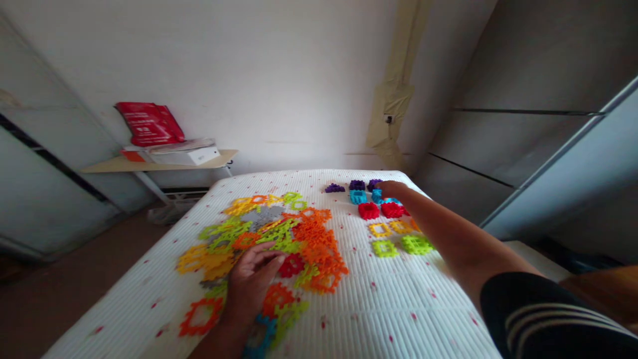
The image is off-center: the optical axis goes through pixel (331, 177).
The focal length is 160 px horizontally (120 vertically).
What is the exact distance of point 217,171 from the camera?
4.228 feet

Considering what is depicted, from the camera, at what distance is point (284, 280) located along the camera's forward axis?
31.0 centimetres

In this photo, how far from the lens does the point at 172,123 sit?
1106mm

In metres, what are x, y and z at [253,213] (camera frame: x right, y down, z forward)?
(-0.228, 0.142, 0.461)

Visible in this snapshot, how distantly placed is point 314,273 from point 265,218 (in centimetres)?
23.9

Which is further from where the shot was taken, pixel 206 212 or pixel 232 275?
pixel 206 212

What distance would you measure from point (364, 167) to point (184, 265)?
1.329 meters

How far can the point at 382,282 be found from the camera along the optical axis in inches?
12.12

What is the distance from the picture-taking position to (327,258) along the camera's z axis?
0.338 m

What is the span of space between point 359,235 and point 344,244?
0.049m

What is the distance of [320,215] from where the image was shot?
1.580 ft

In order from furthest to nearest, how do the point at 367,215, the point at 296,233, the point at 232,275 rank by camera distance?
the point at 367,215, the point at 296,233, the point at 232,275

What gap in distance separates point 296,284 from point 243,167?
123.3 centimetres

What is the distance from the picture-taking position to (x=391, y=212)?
0.462 meters

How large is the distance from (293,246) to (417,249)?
285mm

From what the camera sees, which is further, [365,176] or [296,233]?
[365,176]

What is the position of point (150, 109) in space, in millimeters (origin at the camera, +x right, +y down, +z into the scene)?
(-1164, -577, 1008)

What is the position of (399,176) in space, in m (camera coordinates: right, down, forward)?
(0.314, -0.005, 0.720)

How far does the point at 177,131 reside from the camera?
1.130 metres

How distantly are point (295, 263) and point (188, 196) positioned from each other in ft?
6.018

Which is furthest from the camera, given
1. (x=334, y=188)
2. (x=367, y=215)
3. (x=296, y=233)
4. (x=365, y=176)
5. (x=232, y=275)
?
(x=365, y=176)

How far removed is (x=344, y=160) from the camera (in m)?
1.319
